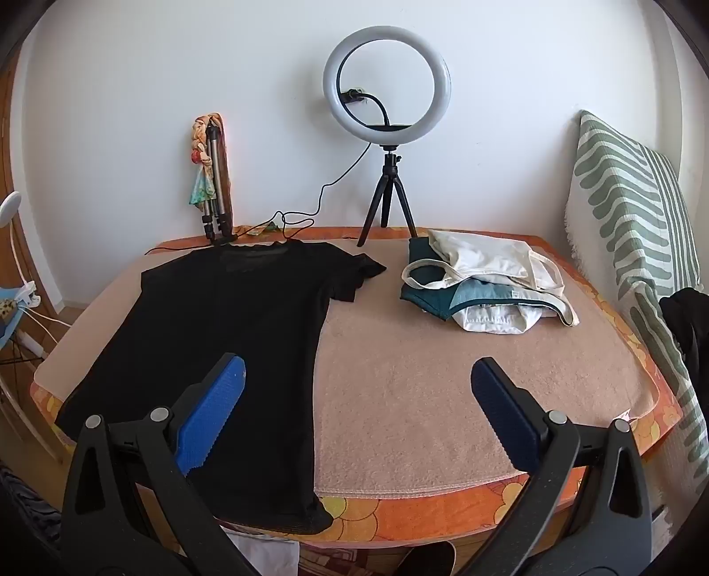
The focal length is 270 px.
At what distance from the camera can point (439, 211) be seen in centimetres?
66.4

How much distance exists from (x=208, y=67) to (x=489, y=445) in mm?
906

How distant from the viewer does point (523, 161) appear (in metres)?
0.564

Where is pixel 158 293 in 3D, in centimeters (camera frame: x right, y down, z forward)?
(-38.3, 2.6, 43.2)

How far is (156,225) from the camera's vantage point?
70.7 cm

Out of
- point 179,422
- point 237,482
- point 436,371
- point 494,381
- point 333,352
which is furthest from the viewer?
point 333,352

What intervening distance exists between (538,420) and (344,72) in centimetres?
66.4

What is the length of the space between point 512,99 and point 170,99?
0.896m

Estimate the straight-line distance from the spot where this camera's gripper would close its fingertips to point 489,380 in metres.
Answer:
0.064

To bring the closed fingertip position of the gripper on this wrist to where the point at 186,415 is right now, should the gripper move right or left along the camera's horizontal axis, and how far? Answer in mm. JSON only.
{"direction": "left", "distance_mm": 52}

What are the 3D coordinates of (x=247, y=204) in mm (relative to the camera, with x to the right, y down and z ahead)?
(-286, -203, 673)

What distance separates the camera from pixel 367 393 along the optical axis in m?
0.277

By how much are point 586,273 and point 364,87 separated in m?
0.688

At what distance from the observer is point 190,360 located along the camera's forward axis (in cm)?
29.7

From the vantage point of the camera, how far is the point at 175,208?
678mm

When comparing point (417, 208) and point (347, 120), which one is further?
point (417, 208)

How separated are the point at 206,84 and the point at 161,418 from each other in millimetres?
764

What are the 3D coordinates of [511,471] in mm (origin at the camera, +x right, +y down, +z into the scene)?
(148, 181, 179)

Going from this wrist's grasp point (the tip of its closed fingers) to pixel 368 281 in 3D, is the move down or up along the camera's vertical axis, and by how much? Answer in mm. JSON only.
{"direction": "up", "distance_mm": 35}

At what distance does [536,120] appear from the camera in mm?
498

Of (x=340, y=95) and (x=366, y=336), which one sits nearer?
(x=366, y=336)

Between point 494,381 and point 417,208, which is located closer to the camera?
point 494,381

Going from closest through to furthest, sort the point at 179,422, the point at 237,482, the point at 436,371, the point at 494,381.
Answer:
the point at 179,422, the point at 494,381, the point at 237,482, the point at 436,371

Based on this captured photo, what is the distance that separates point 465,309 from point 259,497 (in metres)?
0.328

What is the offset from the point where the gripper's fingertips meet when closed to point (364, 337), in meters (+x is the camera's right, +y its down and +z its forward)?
(0.010, 0.039, 0.224)

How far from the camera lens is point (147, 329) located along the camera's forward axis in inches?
13.43

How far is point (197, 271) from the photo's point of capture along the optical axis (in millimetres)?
497
